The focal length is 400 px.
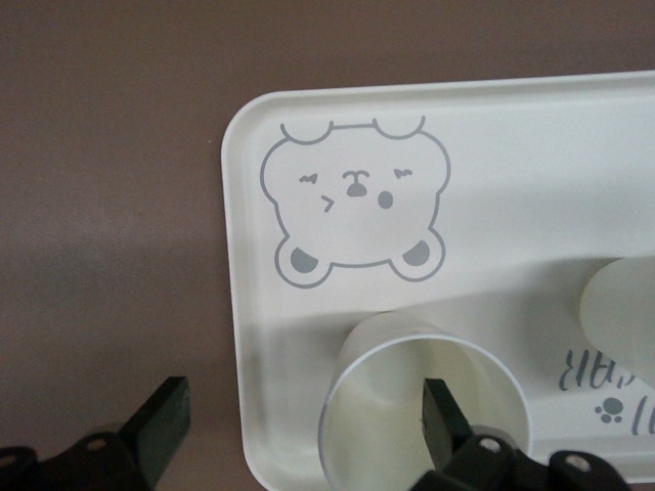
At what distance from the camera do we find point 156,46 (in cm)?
21.7

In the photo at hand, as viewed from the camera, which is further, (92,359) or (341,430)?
(92,359)

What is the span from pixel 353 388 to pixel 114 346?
13.9 cm

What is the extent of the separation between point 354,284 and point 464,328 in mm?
66

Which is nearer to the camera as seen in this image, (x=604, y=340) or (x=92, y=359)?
(x=604, y=340)

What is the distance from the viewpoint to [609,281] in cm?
20.0

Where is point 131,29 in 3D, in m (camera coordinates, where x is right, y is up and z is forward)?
(-0.110, 0.122, 0.216)

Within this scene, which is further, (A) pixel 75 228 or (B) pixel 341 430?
(A) pixel 75 228

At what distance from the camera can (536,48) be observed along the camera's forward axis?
215mm

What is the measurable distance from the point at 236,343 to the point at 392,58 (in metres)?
0.177

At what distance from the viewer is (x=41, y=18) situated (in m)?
0.216

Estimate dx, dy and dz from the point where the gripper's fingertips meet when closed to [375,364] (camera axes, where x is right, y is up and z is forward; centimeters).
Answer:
(3.5, -0.2, 5.9)

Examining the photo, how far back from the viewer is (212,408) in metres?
0.228

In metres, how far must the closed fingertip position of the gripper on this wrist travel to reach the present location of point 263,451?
0.082

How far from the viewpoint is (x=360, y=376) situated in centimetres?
22.3

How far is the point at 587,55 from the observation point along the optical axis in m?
0.215

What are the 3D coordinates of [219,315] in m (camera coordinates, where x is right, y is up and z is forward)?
(-0.063, -0.037, 0.225)

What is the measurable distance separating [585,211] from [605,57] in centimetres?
8.4

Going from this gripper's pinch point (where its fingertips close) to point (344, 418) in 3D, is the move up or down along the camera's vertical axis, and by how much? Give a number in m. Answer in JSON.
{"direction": "down", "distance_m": 0.023}

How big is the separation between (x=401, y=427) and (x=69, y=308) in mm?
199

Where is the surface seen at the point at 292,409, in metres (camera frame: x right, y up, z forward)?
(-0.022, -0.091, 0.224)

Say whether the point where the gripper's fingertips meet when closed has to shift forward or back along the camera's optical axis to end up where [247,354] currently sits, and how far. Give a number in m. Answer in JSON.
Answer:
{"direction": "forward", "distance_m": 0.056}

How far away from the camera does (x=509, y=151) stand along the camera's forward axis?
0.709 ft

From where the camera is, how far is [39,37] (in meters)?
0.217

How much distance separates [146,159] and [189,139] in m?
0.027
